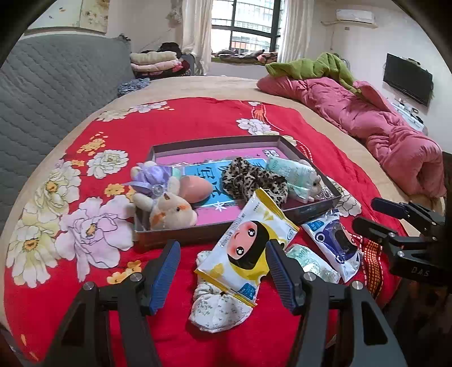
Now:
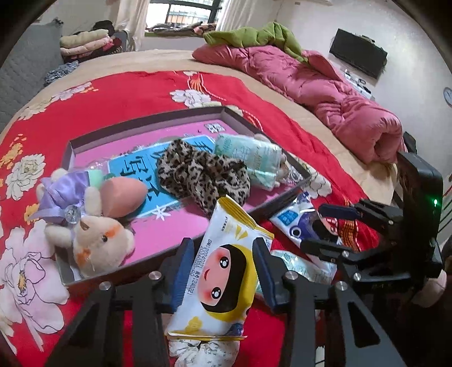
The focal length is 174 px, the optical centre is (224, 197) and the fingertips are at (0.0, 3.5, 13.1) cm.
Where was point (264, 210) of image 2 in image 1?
[297, 218]
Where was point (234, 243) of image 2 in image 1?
[262, 222]
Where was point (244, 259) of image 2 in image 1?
[267, 235]
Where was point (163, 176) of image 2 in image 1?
[225, 181]
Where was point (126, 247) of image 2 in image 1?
[190, 221]
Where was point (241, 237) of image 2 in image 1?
[267, 219]
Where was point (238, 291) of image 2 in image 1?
[257, 257]
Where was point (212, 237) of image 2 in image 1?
[246, 213]
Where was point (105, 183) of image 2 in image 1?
[184, 177]
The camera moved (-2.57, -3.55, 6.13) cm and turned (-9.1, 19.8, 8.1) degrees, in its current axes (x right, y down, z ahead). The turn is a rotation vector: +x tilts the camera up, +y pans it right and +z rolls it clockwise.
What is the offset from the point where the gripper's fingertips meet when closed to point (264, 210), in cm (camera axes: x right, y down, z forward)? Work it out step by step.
Same point in image 1: (297, 218)
Lens distortion: too large to triangulate
Depth ≈ 18.0 cm
Right of the camera = (x − centre x) × depth ÷ focal length = (264 − 224) × 18.0 ÷ 174 = 4.1 cm
Down from the camera = (y − centre y) × depth ÷ focal length = (210 − 197) × 18.0 ÷ 174 = 1.3 cm
Offset = (right, down, depth) − fingertips = (4.1, 1.3, 18.0) − (0.0, 3.5, 13.1) = (4.1, -2.2, 4.9) cm
Between the fingers? no
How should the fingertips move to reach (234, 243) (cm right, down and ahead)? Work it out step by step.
Same point in image 1: (262, 222)
Lens distortion: small
With the camera's turn undone = (262, 222) rotated by (9.1, -19.8, -8.1) degrees = (202, 193)
Parallax in y = 193 − 243 = -50 px
Pixels from centre = 193 − 197 = -4 px
Depth = (focal length × move down − pixels from centre × move ahead) ÷ parallax = (174 × (-3.55) − (-4) × 6.13) ÷ (-50) = (-617.7 − (-24.52)) ÷ (-50) = -593.18 ÷ (-50) = 11.9 cm
Right of the camera = (x − centre x) × depth ÷ focal length = (234 − 224) × 11.9 ÷ 174 = 0.7 cm
Down from the camera = (y − centre y) × depth ÷ focal length = (243 − 197) × 11.9 ÷ 174 = 3.1 cm
Offset = (right, down, depth) − fingertips = (0.7, 3.1, 11.9) − (0.0, 3.5, 13.1) = (0.7, -0.4, -1.2) cm
Between the fingers? yes
